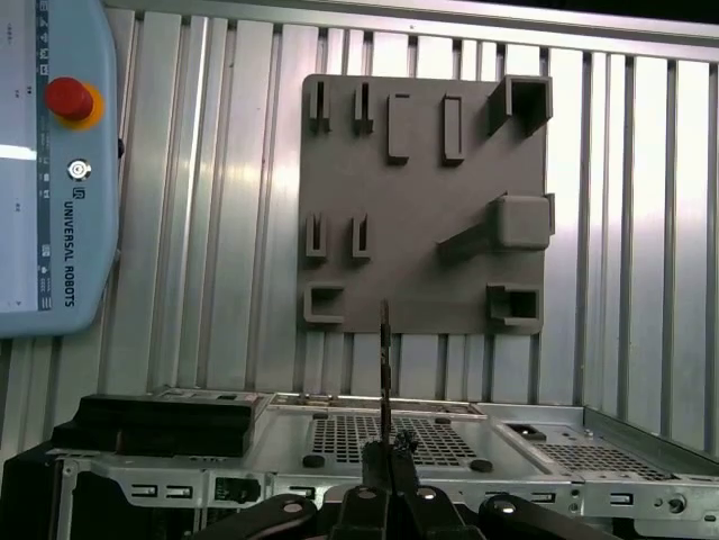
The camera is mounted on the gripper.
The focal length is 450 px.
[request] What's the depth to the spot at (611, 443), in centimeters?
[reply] 32 centimeters
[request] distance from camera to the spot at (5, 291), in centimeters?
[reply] 33 centimeters
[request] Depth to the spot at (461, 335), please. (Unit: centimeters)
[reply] 37 centimeters
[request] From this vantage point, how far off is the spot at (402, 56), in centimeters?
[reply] 38 centimeters
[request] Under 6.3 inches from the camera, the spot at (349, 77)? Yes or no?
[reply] no
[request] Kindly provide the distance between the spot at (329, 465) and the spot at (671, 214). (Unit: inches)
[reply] 15 inches
